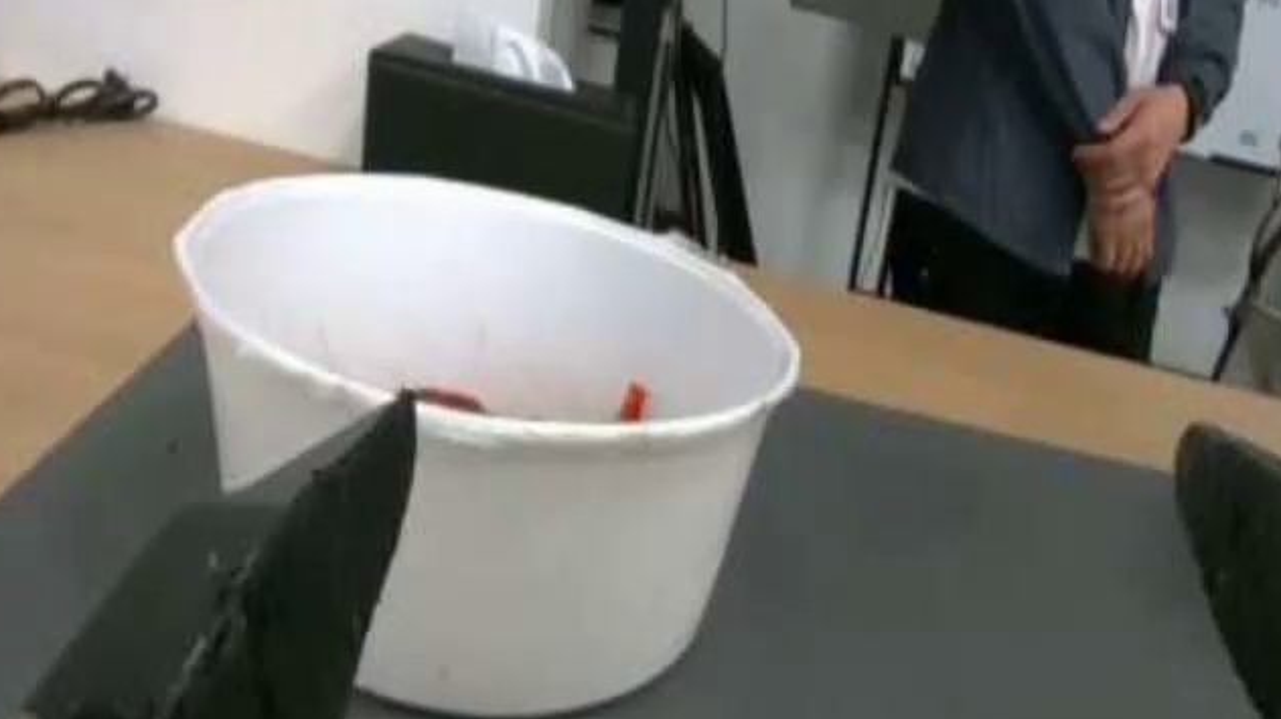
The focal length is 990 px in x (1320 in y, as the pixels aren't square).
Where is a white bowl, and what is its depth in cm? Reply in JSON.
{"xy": [566, 537], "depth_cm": 30.6}
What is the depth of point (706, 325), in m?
0.454
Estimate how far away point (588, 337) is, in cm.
48.3
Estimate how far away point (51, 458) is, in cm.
39.2
